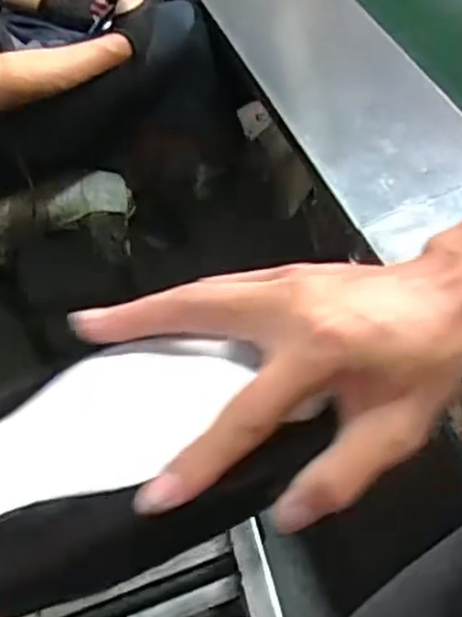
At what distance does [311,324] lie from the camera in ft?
0.956

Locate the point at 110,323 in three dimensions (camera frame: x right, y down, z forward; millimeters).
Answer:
(-55, 5, 338)

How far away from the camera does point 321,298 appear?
30.7 cm

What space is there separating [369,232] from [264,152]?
89.0 centimetres

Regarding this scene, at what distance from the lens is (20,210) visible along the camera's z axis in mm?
1176

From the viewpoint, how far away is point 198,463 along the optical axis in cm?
29.6

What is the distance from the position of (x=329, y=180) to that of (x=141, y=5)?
1.466ft

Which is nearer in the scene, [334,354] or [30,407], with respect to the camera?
[334,354]

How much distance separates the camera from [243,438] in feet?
0.959

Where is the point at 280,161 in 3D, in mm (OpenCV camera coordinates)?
(123, -366, 1699)

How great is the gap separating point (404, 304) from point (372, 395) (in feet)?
0.137

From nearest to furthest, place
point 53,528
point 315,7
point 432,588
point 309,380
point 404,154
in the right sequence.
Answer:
point 309,380, point 53,528, point 432,588, point 404,154, point 315,7

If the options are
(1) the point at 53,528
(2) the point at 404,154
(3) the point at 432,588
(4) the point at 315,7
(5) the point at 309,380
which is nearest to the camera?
(5) the point at 309,380

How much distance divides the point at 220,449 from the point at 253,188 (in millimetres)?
1500

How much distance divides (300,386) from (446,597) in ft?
1.030

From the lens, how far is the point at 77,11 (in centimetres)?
123.0

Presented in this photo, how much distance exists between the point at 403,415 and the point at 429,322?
0.134ft

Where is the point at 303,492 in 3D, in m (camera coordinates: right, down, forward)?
(0.032, 0.075, 0.313)

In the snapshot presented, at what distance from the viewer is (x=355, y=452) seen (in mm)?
305

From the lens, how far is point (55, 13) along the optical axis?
1.219 meters

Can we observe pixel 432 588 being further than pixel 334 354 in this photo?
Yes

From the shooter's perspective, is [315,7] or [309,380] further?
[315,7]

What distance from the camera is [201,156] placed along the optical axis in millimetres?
1634
